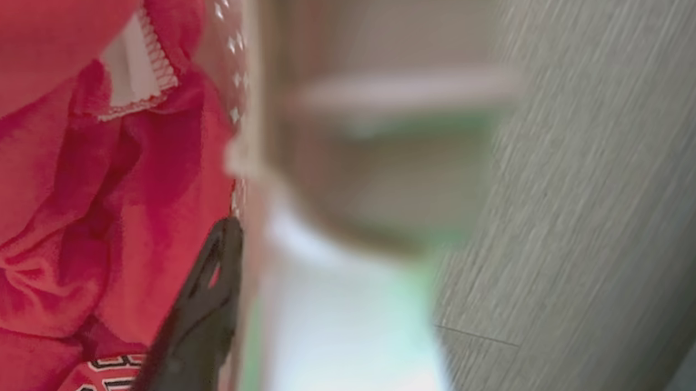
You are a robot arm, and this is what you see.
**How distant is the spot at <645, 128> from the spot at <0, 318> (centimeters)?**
22.6 centimeters

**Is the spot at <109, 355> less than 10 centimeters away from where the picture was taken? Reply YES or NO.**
NO

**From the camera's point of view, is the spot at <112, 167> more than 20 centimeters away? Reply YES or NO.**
NO

